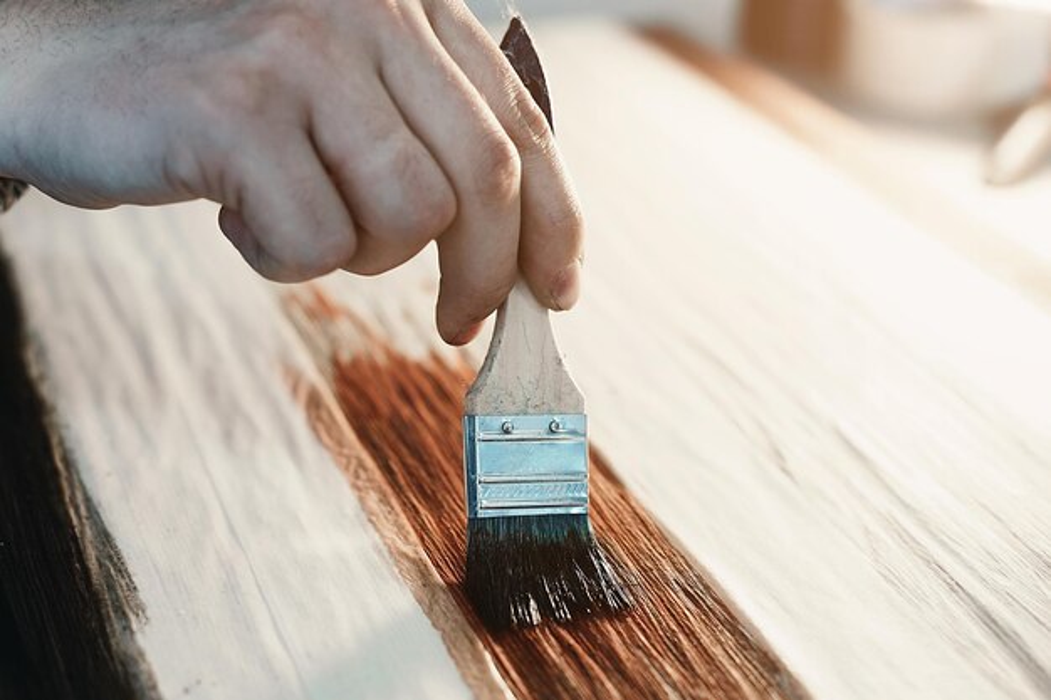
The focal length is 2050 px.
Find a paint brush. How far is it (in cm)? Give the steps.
Pixel: (529, 460)
Opposite edges: (514, 22), (539, 621)
Size in pixels = √((539 − 514)² + (621 − 22)²) = 600 px
Real size ≈ 18.4 cm
Depth = focal length × real size / size in pixels = 2050 × 18.4 / 600 = 62.9 cm
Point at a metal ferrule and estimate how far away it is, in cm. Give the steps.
Pixel: (526, 465)
Opposite edges: (465, 465), (586, 464)
Size in pixels = √((586 − 465)² + (465 − 464)²) = 121 px
Real size ≈ 3.7 cm
Depth = focal length × real size / size in pixels = 2050 × 3.7 / 121 = 62.7 cm
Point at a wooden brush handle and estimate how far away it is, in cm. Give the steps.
Pixel: (522, 316)
Opposite edges: (522, 24), (522, 413)
Size in pixels = 413 − 24 = 389 px
Real size ≈ 12.0 cm
Depth = focal length × real size / size in pixels = 2050 × 12.0 / 389 = 63.2 cm
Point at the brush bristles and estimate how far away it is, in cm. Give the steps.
Pixel: (539, 571)
Opposite edges: (467, 561), (622, 583)
Size in pixels = √((622 − 467)² + (583 − 561)²) = 157 px
Real size ≈ 4.8 cm
Depth = focal length × real size / size in pixels = 2050 × 4.8 / 157 = 62.7 cm
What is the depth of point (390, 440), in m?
0.72
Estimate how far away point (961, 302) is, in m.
0.81
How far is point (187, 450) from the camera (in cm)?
70.7
